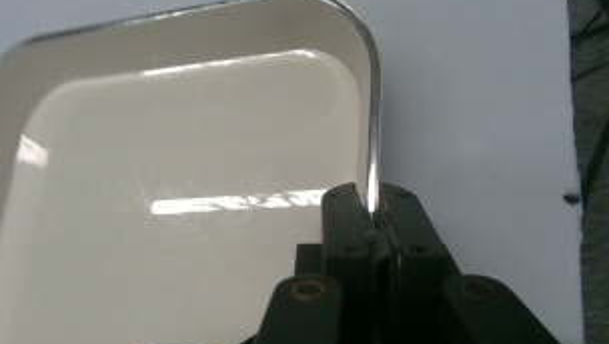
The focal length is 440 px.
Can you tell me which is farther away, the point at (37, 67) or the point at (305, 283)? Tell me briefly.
I think the point at (37, 67).
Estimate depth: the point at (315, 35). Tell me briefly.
Approximately 0.134 meters.
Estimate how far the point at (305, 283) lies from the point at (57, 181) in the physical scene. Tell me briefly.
Around 0.137 meters, point to point.
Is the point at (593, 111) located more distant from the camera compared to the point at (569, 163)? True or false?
True
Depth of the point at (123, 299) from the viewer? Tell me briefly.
About 0.137 meters.
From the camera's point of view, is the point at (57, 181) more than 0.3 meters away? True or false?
False
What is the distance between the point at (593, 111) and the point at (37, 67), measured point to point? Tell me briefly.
Around 0.870 meters, point to point.
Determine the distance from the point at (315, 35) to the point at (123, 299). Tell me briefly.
Best guess: 0.101 meters.
